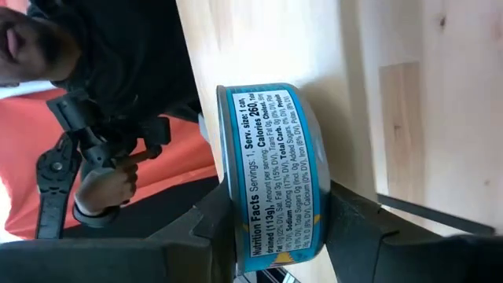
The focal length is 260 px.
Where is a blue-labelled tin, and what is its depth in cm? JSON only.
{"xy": [275, 157], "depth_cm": 8.9}
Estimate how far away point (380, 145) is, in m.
0.274
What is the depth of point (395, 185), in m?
0.269
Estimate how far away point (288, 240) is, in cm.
9.1
